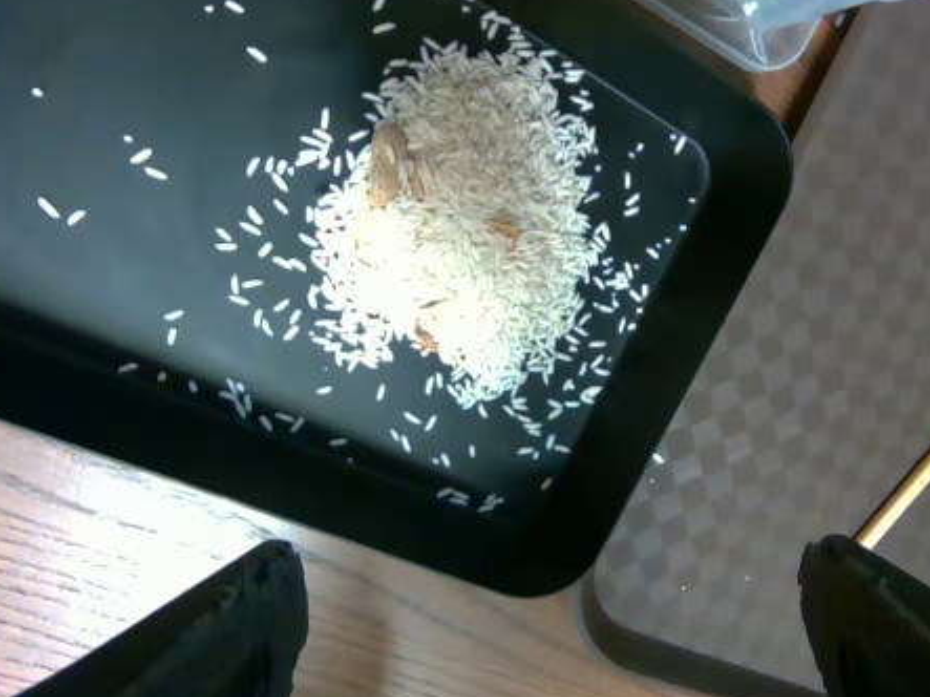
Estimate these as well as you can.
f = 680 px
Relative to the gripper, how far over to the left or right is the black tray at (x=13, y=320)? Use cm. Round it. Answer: 17 cm left
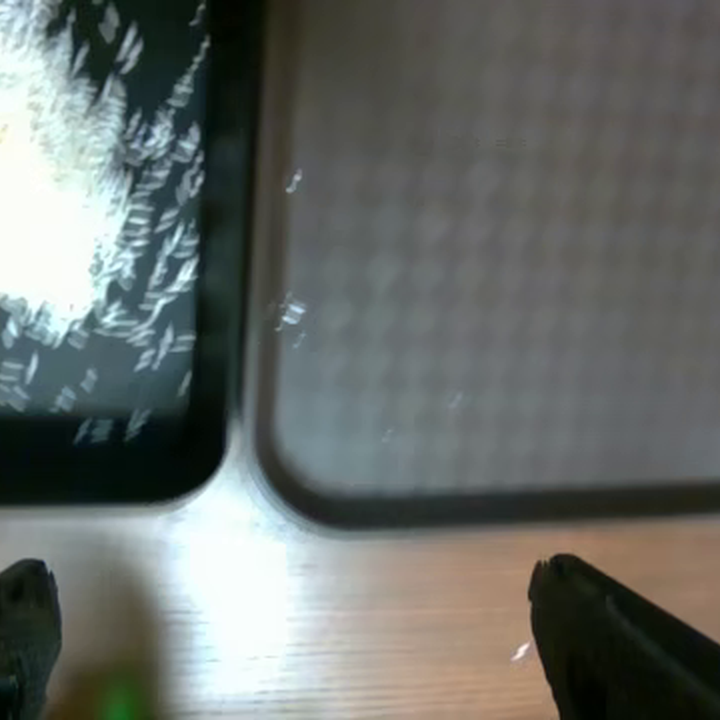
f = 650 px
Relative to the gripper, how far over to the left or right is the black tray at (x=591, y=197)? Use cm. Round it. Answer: 12 cm right
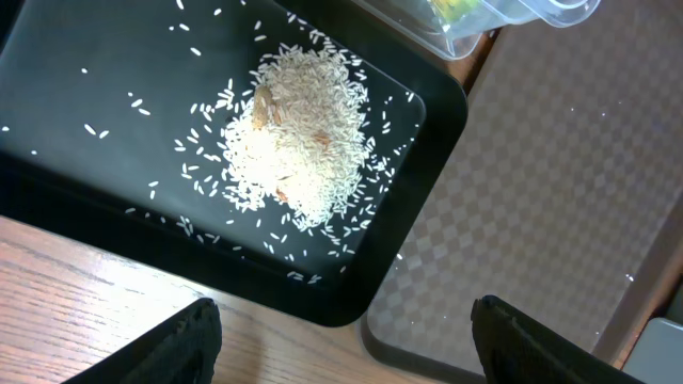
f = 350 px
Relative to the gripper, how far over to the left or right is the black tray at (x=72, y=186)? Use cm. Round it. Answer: 17 cm left
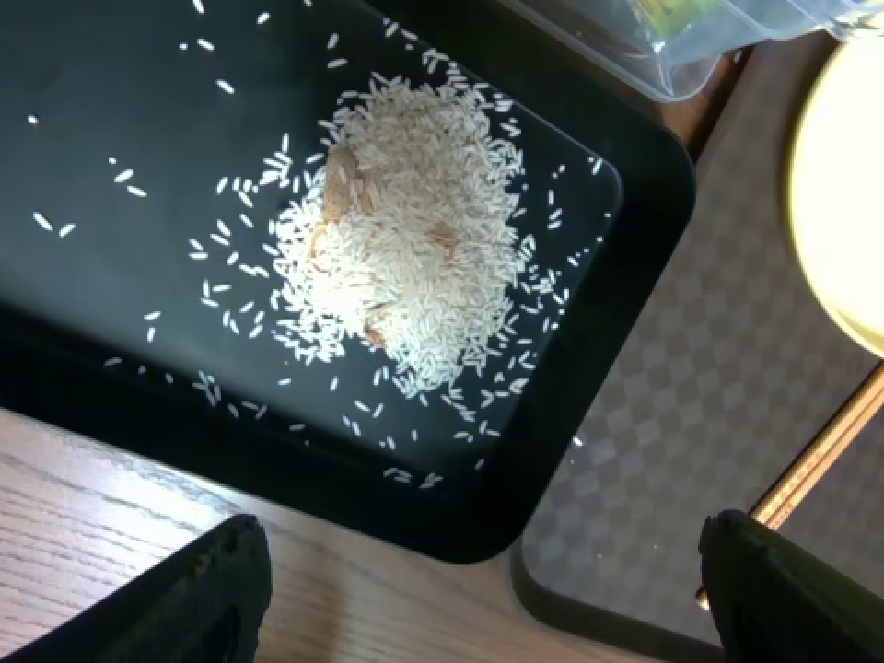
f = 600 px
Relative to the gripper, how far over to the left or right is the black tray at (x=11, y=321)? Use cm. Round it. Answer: 17 cm left
